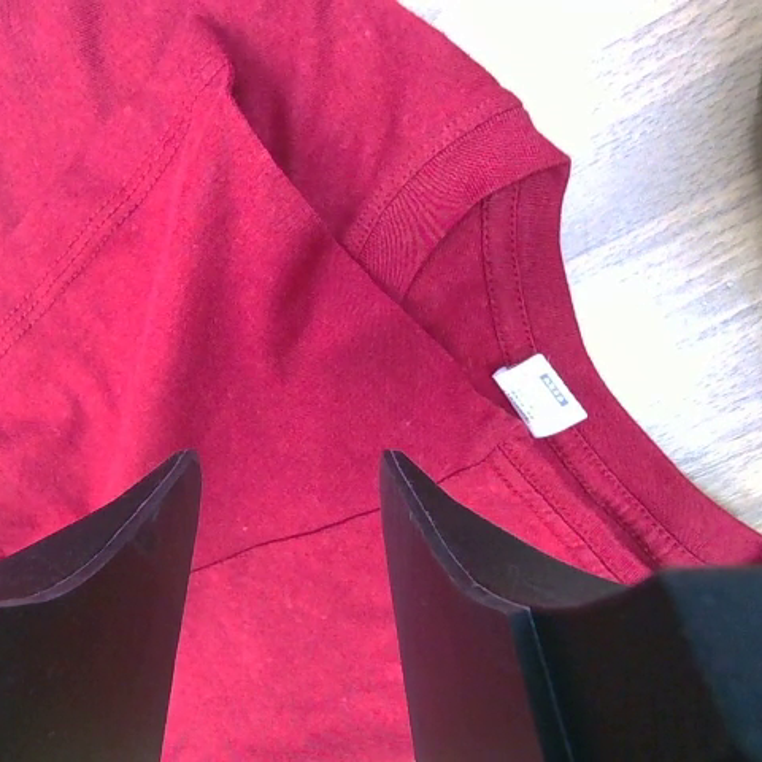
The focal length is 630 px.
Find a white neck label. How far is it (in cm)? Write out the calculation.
Pixel: (532, 384)
Edge pixels: (519, 365), (563, 429)
Size in the image = √((563 - 519)² + (429 - 365)²) = 78 px
Real size ≈ 2.4 cm
Distance from the camera = focal length · real size / size in the image = 630 · 2.4 / 78 = 19.4 cm
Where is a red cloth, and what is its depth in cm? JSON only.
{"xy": [111, 237], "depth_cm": 21.0}
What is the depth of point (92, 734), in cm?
7.9
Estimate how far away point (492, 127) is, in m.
0.176
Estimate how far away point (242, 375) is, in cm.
21.4
